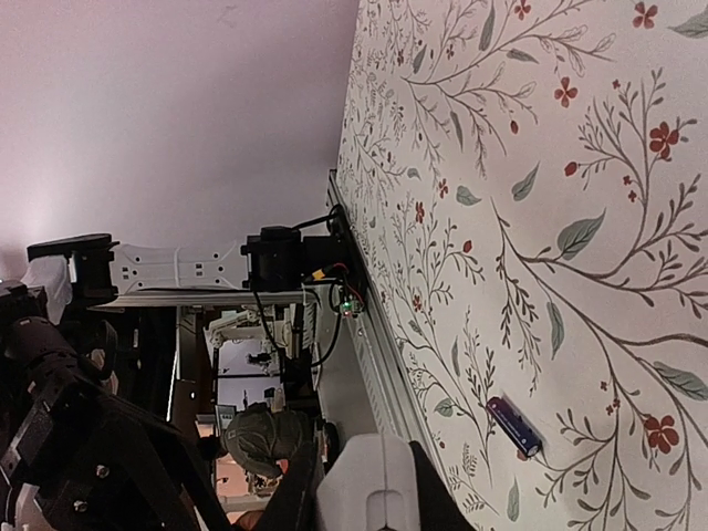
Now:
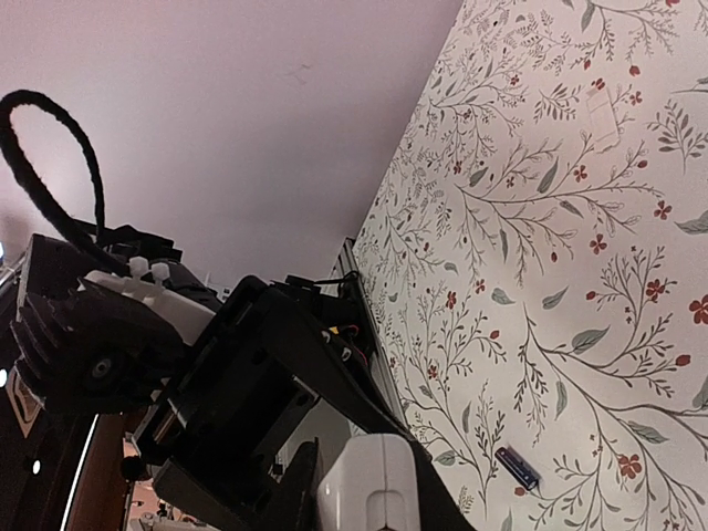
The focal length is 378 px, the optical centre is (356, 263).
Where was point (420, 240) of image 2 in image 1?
[383, 151]
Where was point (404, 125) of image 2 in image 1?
[352, 35]
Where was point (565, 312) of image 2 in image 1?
[542, 200]
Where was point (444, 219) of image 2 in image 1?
[398, 120]
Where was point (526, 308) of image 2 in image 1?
[494, 204]
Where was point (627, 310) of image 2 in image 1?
[628, 180]
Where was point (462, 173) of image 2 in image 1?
[406, 61]
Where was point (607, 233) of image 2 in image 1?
[575, 73]
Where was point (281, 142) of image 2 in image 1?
[230, 91]
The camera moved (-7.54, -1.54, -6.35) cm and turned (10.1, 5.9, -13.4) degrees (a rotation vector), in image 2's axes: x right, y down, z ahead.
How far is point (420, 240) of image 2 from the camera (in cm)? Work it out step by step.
In image 1: (383, 151)
Lens distortion: small
With the camera's turn undone = (383, 151) rotated by (-10.1, -5.9, 13.4) degrees = (361, 225)
Disparity in x = 361 − 420 = -59 px
Pixels from centre = 361 − 356 = 5 px
Depth = (focal length × move right − pixels from centre × move ahead) ÷ disparity = (378 × (-7.54) − 5 × (-6.35)) ÷ (-59) = (-2850.12 − (-31.75)) ÷ (-59) = -2818.37 ÷ (-59) = 47.8 cm
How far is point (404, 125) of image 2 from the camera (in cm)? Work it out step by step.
In image 1: (352, 35)
Lens distortion: too large to triangulate
Depth ≈ 67.0 cm
